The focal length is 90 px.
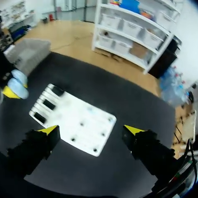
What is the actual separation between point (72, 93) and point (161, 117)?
0.44 m

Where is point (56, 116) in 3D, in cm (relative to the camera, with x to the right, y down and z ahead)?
(-15.0, 6.1, 27.6)

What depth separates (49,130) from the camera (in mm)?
81

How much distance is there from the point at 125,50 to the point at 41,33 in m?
2.67

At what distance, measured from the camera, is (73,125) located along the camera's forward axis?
0.28 metres

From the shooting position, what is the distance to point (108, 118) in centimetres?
30.6

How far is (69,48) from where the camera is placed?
4.967ft

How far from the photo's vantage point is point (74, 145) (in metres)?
0.25

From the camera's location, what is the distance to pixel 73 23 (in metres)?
2.16

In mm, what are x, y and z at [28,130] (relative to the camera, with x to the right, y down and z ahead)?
(-264, 122, 236)

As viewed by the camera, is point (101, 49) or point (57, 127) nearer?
point (57, 127)

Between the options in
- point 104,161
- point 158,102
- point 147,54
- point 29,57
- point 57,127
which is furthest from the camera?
point 147,54

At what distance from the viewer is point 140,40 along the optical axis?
1008 mm

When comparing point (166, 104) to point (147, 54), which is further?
point (147, 54)

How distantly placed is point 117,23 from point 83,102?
4.453ft

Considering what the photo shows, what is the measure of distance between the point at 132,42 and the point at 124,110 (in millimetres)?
1500

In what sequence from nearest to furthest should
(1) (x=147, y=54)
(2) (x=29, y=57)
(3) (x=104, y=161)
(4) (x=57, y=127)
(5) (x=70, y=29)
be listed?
(4) (x=57, y=127) < (3) (x=104, y=161) < (2) (x=29, y=57) < (1) (x=147, y=54) < (5) (x=70, y=29)

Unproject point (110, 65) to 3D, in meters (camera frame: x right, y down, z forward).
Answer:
(0.197, -0.591, 1.454)

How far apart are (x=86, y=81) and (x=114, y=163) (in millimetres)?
347

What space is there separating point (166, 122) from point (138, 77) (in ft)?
4.15

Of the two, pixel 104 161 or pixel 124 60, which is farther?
pixel 124 60

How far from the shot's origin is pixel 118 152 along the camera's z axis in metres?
0.27

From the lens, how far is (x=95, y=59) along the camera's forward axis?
4.831 ft
